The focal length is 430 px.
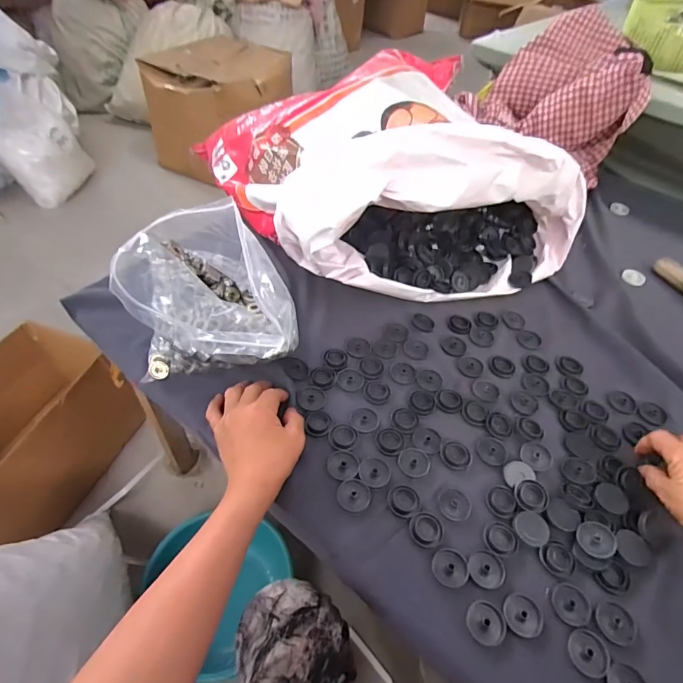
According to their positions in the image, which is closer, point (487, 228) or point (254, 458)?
point (254, 458)

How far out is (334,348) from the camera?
0.57 m

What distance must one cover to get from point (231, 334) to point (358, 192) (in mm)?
231

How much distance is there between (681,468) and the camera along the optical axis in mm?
417

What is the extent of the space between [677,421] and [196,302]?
0.60 metres

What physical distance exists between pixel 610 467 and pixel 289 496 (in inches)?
13.94

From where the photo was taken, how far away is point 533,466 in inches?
18.76

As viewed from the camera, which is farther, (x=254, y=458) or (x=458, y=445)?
(x=458, y=445)

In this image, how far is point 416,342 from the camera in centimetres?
58.6

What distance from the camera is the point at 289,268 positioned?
67.1 cm

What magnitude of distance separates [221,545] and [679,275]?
2.526 feet

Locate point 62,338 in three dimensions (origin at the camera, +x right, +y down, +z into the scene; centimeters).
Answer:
(-64.4, -0.4, 99.1)

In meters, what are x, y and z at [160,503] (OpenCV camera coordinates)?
(-0.371, 0.333, 0.869)

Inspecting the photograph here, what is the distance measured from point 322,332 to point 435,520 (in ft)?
0.90

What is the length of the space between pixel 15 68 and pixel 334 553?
230.4 cm

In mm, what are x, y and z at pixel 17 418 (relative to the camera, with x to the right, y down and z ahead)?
(-693, 167, 912)

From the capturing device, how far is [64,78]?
2.15m

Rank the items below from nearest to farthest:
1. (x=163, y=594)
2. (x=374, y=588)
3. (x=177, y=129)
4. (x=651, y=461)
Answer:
1. (x=163, y=594)
2. (x=374, y=588)
3. (x=651, y=461)
4. (x=177, y=129)

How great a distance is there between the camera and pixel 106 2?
202.6 centimetres

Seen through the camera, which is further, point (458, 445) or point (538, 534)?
point (458, 445)

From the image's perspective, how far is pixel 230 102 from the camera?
5.212 ft

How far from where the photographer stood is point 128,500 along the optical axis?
85.4 centimetres

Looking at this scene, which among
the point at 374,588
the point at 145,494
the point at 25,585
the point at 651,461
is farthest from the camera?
the point at 145,494
